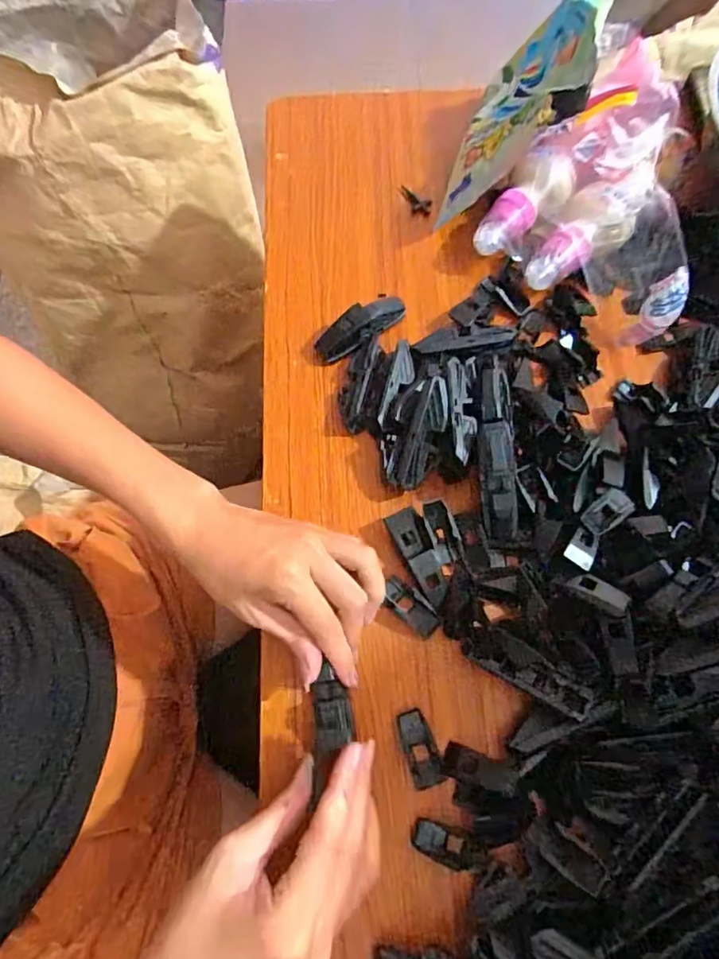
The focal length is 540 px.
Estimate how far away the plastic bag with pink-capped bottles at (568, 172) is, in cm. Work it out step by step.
Edges: (673, 82), (537, 290)
Real size ≈ 17.7 cm
Apparent size = √((673 − 537)² + (290 − 82)²) = 249 px
Distance = focal length × real size / apparent size = 540 × 17.7 / 249 = 38.4 cm
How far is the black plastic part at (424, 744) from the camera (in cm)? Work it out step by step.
Edges: (406, 710), (433, 787)
Real size ≈ 4.6 cm
Apparent size = √((433 − 406)² + (787 − 710)²) = 82 px
Distance = focal length × real size / apparent size = 540 × 4.6 / 82 = 30.3 cm
